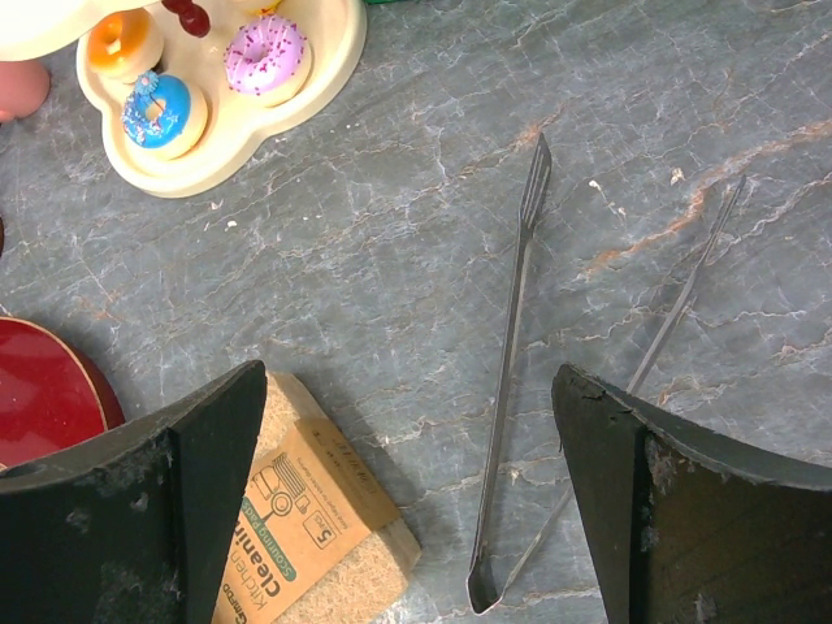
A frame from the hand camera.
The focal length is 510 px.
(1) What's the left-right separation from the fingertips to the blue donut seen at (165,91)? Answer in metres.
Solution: 0.190 m to the left
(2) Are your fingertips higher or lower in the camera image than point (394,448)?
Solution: higher
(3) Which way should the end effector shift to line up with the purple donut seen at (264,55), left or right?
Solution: left
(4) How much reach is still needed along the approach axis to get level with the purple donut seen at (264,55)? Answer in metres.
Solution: 0.312 m
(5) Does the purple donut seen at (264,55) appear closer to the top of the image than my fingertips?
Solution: yes
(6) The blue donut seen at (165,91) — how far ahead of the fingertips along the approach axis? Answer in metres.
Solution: 0.309 m
